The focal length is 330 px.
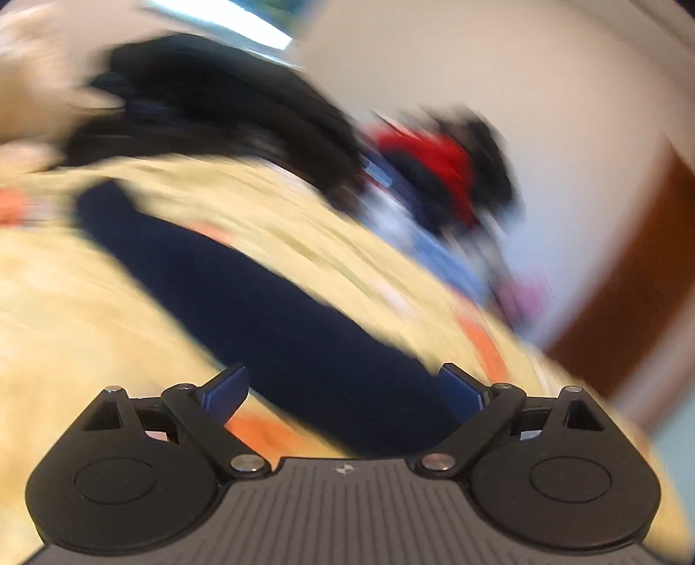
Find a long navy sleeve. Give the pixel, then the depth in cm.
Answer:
(261, 313), 24.3 cm

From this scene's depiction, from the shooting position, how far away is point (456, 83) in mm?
1934

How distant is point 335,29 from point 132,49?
2309mm

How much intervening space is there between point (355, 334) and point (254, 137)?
46.9 cm

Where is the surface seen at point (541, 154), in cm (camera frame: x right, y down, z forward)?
(136.1, -92.9, 179.5)

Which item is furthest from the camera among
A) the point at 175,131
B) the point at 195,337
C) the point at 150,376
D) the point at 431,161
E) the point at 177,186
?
the point at 431,161

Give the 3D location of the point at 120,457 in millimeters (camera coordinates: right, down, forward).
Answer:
(-48, 36, 51)

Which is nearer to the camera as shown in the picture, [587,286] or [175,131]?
[175,131]

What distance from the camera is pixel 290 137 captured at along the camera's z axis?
1.923 ft

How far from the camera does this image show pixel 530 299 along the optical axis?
1.77 metres

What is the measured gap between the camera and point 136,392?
139mm

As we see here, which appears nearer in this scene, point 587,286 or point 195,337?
point 195,337

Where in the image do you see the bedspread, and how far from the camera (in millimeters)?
(87, 326), 145 millimeters

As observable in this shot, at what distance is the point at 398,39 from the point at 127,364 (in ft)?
9.26

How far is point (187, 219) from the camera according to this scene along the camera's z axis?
296 millimetres

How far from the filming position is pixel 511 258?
2.05 meters

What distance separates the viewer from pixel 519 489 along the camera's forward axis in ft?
0.15

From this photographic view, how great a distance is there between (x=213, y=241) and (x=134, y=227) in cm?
7.8

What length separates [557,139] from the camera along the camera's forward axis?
5.629ft
